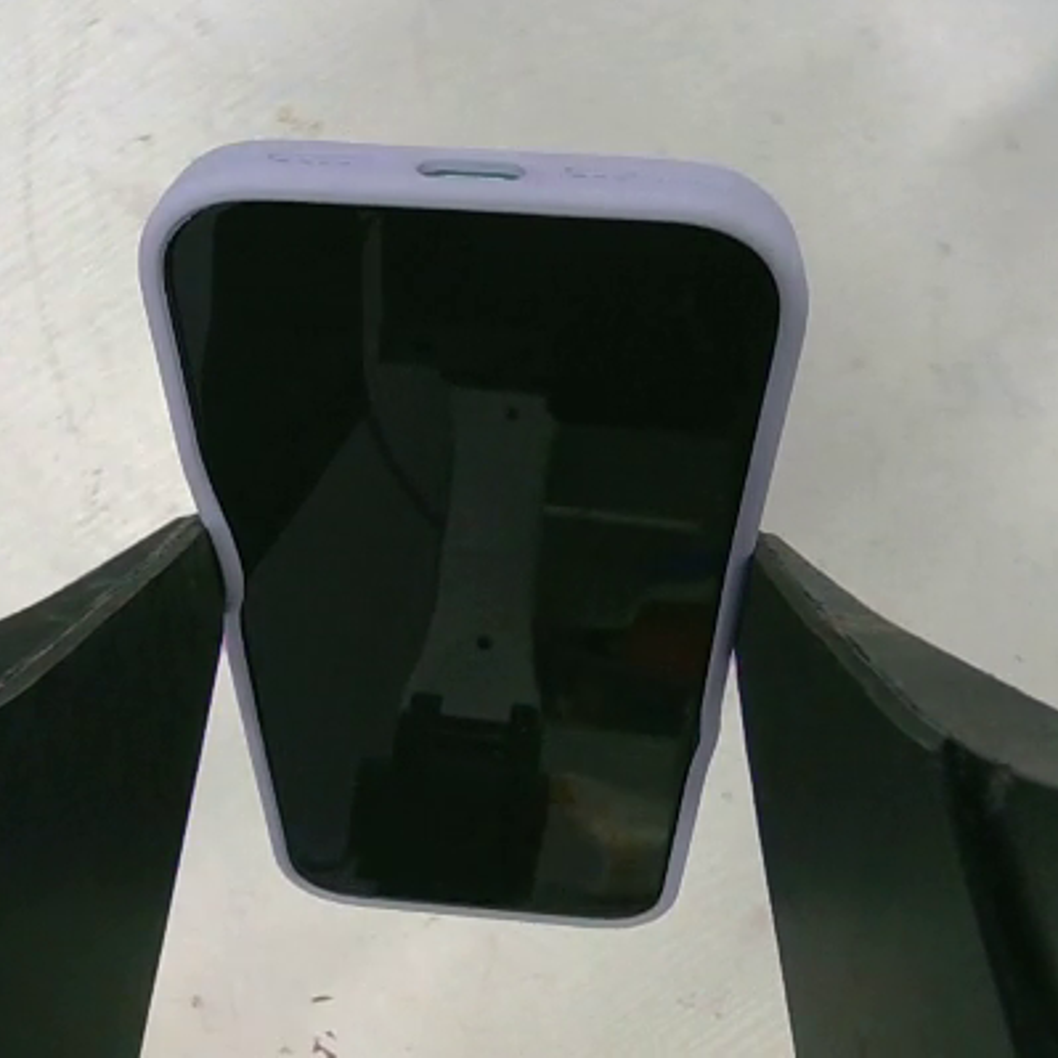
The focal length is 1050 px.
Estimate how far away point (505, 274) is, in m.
0.12
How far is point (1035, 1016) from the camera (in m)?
0.07
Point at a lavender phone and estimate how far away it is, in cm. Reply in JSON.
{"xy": [481, 383], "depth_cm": 12.5}
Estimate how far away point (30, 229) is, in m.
0.32
